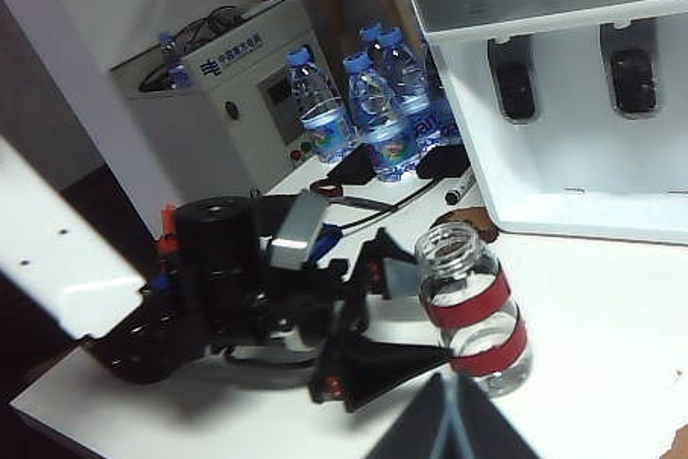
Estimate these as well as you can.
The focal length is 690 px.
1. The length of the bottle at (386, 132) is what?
Approximately 0.161 m.
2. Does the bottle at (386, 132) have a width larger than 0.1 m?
No.
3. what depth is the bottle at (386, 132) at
Approximately 0.864 m.
